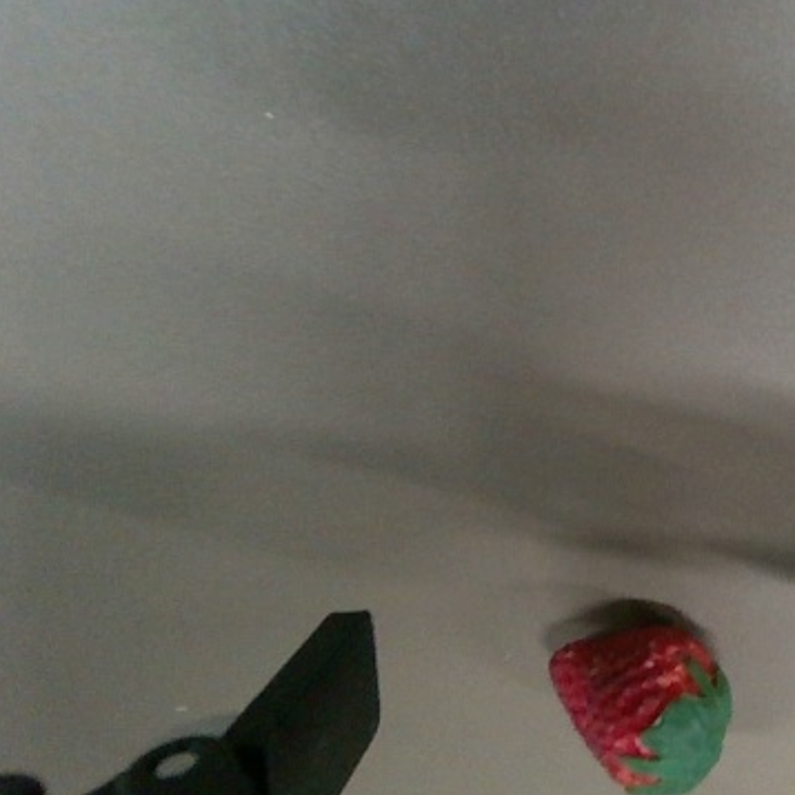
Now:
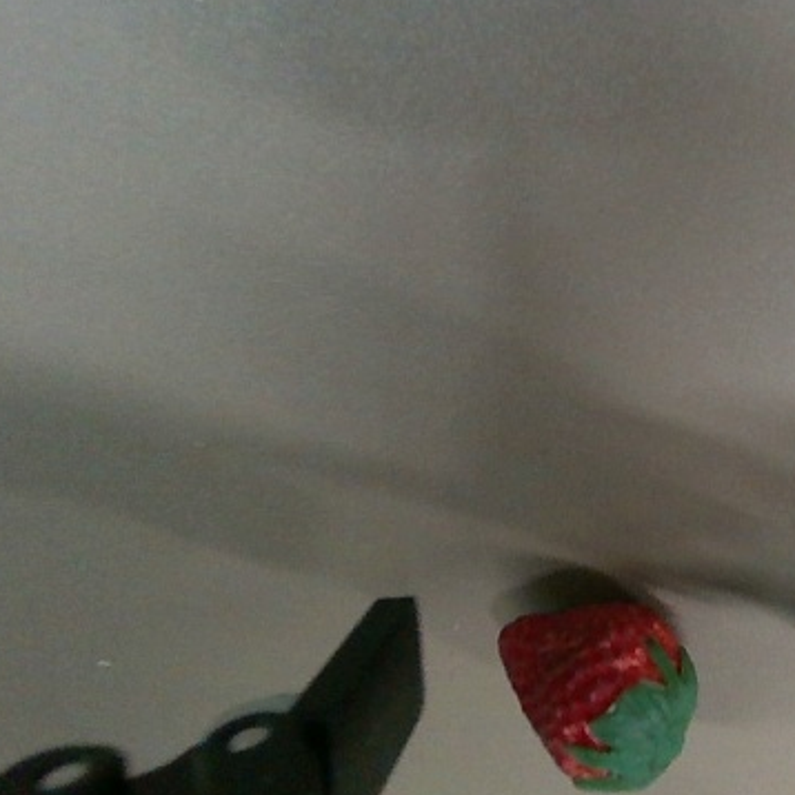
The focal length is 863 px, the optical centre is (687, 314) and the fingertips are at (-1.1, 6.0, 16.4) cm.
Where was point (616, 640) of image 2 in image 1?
[657, 659]
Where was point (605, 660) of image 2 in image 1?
[649, 678]
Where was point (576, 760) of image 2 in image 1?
[628, 769]
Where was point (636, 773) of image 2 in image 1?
[682, 778]
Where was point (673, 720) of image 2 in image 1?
[713, 728]
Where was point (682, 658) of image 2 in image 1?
[716, 672]
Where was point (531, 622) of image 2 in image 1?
[579, 649]
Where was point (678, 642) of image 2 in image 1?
[712, 658]
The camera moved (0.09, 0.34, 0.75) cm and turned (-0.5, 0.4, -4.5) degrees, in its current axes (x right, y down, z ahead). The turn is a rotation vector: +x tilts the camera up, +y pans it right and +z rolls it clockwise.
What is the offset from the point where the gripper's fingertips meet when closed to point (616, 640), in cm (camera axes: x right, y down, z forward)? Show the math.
In image 1: (657, 659)
Lens distortion: small
Corrected for the turn = (657, 659) rotated by (0.5, -0.4, 4.5) degrees = (624, 647)
Parallax in x = 624 - 616 = 8 px, too small to triangulate
Estimated depth ≈ 15.3 cm
Right of the camera = (x - centre x) × depth / focal length = (616 - 687) × 15.3 / 863 = -1.3 cm
Down from the camera = (y - centre y) × depth / focal length = (640 - 314) × 15.3 / 863 = 5.8 cm
From the fingertips = (right, down, depth) - fingertips = (-1.3, 5.8, 15.3) - (-1.1, 6.0, 16.4) = (-0.2, -0.2, -1.1) cm
Would closing now pinch that exact spot? yes
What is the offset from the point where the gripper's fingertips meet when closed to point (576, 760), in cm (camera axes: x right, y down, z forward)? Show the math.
In image 1: (628, 769)
Lens distortion: small
Corrected for the turn = (628, 769) rotated by (0.5, -0.4, 4.5) degrees = (587, 753)
Parallax in x = 587 - 576 = 11 px
Pixels from centre = 587 - 687 = -100 px
Depth = (focal length × move right - pixels from centre × move ahead) / parallax = (863 × 0.09 - (-100) × 0.75) / 11 = (77.67 - (-75)) / 11 = 152.67 / 11 = 13.9 cm
Right of the camera = (x - centre x) × depth / focal length = (576 - 687) × 13.9 / 863 = -1.8 cm
Down from the camera = (y - centre y) × depth / focal length = (760 - 314) × 13.9 / 863 = 7.2 cm
From the fingertips = (right, down, depth) - fingertips = (-1.8, 7.2, 13.9) - (-1.1, 6.0, 16.4) = (-0.7, 1.2, -2.5) cm
Would closing now pinch that exact spot? maybe
